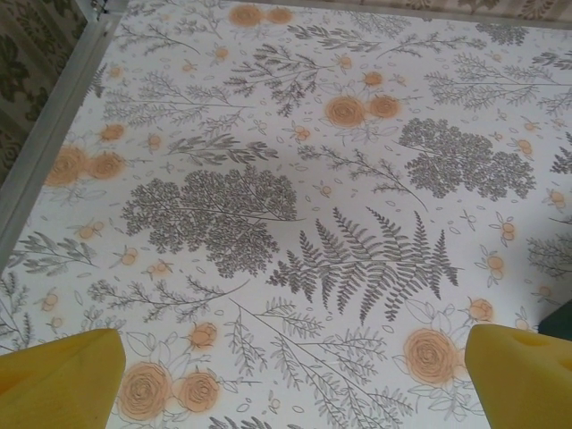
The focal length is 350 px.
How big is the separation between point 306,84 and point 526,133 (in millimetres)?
230

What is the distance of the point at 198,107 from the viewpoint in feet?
1.182

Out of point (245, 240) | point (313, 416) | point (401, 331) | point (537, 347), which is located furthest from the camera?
point (245, 240)

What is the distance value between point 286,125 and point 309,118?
0.025m

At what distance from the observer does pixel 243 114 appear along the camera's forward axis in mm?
357

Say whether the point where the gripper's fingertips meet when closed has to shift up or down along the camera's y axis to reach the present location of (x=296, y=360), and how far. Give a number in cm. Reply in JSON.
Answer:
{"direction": "down", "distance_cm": 7.6}

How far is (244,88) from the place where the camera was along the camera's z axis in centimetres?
37.1

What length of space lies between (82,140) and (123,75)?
0.090m

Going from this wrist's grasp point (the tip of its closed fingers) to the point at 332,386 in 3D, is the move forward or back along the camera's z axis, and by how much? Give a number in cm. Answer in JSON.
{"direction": "forward", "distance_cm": 16.2}

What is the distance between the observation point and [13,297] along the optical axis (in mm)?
282

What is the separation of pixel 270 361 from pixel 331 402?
0.173 feet

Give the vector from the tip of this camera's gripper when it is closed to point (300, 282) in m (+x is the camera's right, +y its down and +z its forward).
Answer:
(0.008, 0.021, 0.193)

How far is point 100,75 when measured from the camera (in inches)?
14.91

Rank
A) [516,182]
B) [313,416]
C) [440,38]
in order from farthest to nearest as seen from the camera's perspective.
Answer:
[440,38]
[516,182]
[313,416]

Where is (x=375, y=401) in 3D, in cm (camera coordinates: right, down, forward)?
(6.3, 13.6, 25.2)

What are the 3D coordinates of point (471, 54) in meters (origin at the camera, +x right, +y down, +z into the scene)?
(0.207, -0.182, 0.391)

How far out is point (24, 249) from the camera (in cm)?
29.8

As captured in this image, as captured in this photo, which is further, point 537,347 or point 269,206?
point 269,206

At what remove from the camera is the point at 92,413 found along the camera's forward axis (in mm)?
81

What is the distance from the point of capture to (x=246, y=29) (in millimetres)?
407

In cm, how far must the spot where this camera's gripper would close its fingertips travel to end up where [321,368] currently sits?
18.7

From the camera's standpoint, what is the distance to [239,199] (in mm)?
317

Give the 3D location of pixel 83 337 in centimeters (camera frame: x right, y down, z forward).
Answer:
(-5.0, 3.0, 8.4)

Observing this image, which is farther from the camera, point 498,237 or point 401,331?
point 498,237

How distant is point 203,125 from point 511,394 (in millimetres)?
332

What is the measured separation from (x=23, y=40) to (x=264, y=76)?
27.4 cm

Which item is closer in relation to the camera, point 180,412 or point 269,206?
point 180,412
